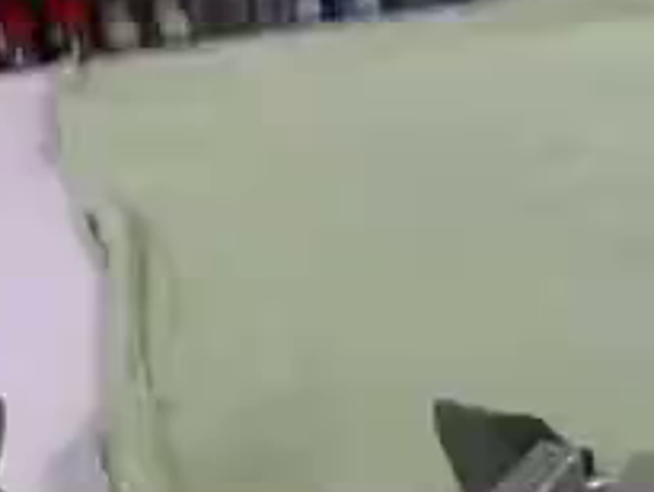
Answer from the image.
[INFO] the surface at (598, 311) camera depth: 42.5 cm.
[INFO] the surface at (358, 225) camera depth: 48.0 cm.
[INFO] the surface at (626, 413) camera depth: 37.7 cm.
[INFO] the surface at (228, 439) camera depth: 36.5 cm.
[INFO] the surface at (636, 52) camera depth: 62.8 cm.
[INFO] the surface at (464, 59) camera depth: 62.7 cm.
